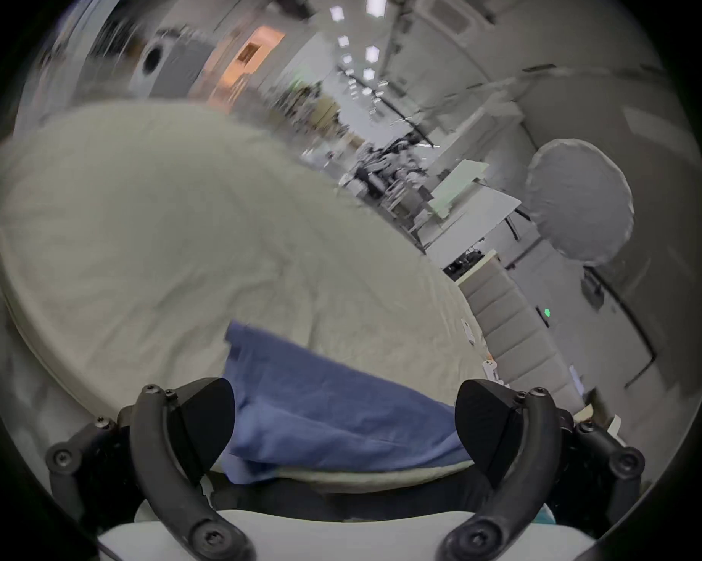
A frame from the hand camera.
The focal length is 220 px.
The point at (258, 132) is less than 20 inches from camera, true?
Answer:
No
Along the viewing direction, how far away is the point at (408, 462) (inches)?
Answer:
9.8 inches
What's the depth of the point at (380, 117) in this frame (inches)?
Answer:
222.6 inches
